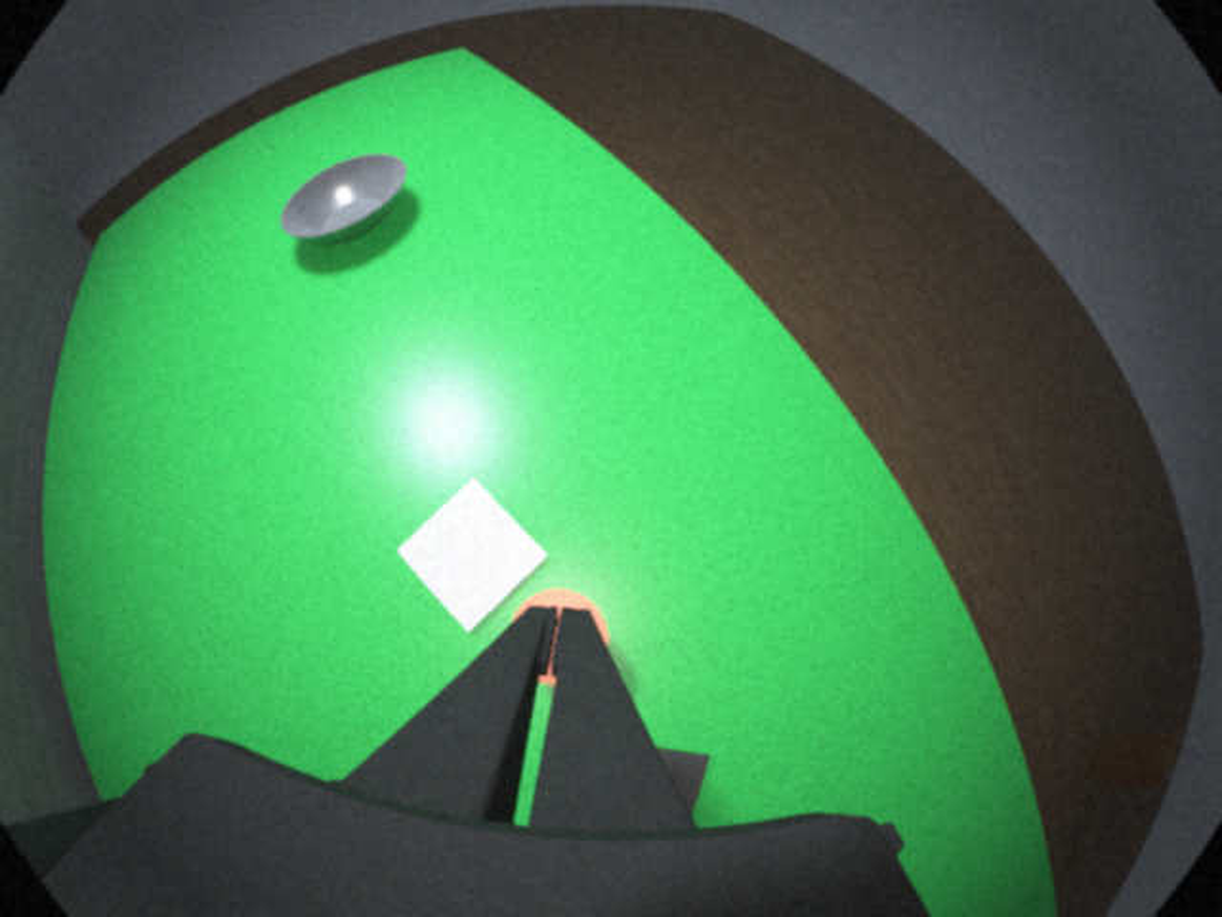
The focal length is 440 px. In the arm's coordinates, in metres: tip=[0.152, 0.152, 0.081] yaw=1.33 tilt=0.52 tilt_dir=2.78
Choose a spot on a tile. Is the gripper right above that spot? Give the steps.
Tile: pixel (472, 554)
Going straight down, the gripper lands at: (560, 614)
Gap right in the image ≈ -0.050 m
Gap up in the image ≈ 0.029 m
Image right, in the arm's axes = (cos(yaw), sin(yaw)) = (cos(1.33), sin(1.33)) = (0.238, 0.971)
Image up, in the arm's axes = (-sin(yaw), cos(yaw)) = (-0.971, 0.238)
Move = gap right × image right + gap up × image up = -0.050 × (0.238, 0.971) + 0.029 × (-0.971, 0.238) = (-0.040, -0.042) m
Target = tip + move = (0.152, 0.152) + (-0.040, -0.042) = (0.112, 0.110) m
Distance to move = √((-0.040)² + (-0.042)²) = 0.058 m
Lined up (within 0.02 m)? 0.058 ≥ 0.02, so no
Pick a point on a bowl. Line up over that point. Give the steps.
Bowl: pixel (344, 199)
Going straight down, the gripper lands at: (560, 614)
Gap right in the image ≈ -0.244 m
Gap up in the image ≈ 0.334 m
Image right, in the arm's axes = (cos(yaw), sin(yaw)) = (cos(1.33), sin(1.33)) = (0.238, 0.971)
Image up, in the arm's axes = (-sin(yaw), cos(yaw)) = (-0.971, 0.238)
Move = gap right × image right + gap up × image up = -0.244 × (0.238, 0.971) + 0.334 × (-0.971, 0.238) = (-0.382, -0.157) m
Target = tip + move = (0.152, 0.152) + (-0.382, -0.157) = (-0.230, -0.005) m
Distance to move = √((-0.382)² + (-0.157)²) = 0.413 m
Already lined up (within 0.02 m)? 0.413 ≥ 0.02, so no
